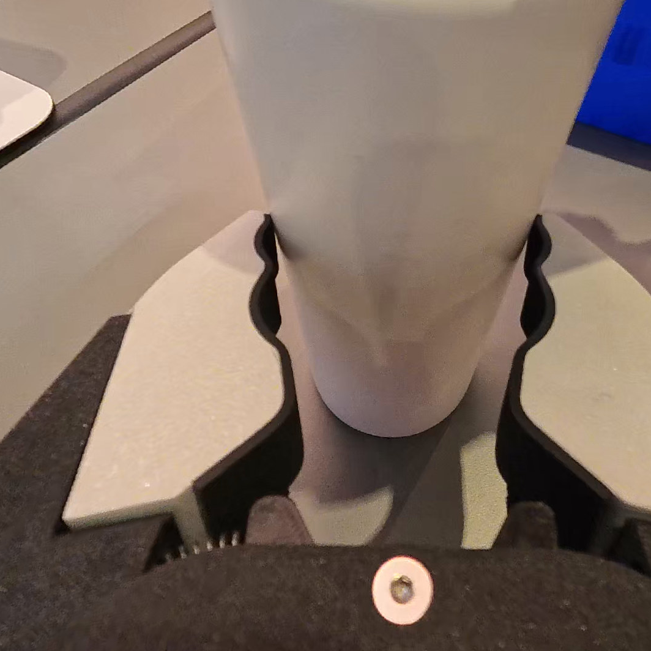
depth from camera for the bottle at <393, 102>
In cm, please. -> Approximately 6.5 cm
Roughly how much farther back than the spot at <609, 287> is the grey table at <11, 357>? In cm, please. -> Approximately 16.1 cm
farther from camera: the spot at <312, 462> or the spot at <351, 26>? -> The spot at <312, 462>
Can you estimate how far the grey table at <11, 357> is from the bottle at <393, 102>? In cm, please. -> Approximately 23.9 cm
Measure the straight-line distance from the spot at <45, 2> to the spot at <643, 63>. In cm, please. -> Approximately 45.8 cm
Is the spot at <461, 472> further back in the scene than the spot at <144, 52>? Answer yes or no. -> No
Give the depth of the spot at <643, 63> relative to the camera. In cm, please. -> Approximately 22.9 cm
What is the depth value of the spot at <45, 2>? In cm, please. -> Approximately 41.1 cm
